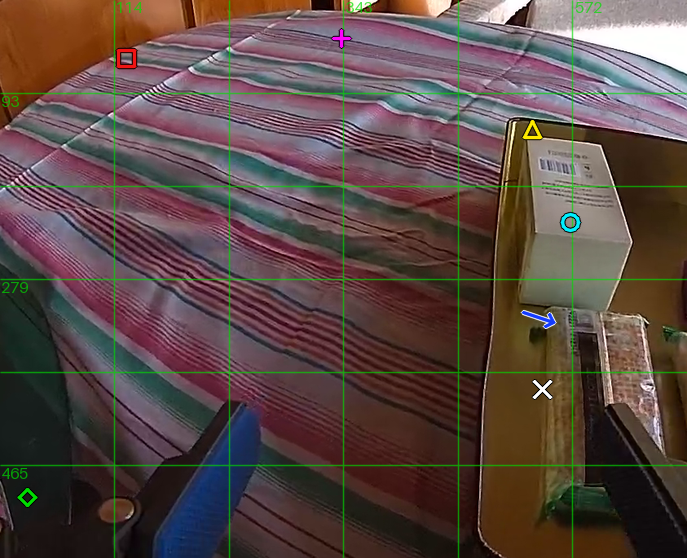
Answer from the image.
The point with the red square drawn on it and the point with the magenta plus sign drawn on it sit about 307 mm from each other.
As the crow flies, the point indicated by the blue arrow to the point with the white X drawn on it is 33 mm.
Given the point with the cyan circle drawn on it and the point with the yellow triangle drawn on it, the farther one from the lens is the point with the yellow triangle drawn on it.
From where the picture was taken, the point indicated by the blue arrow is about 225 mm away.
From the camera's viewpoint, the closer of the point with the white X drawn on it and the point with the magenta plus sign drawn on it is the point with the white X drawn on it.
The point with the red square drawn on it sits 606 mm from the camera.
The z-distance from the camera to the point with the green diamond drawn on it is 209 mm.
